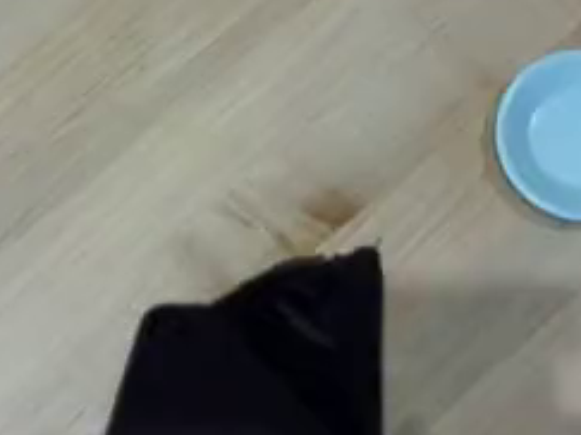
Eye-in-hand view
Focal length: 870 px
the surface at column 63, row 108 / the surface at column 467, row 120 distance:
185 mm.
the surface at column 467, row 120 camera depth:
394 mm.
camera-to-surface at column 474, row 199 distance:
388 mm.
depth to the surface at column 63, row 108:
412 mm.
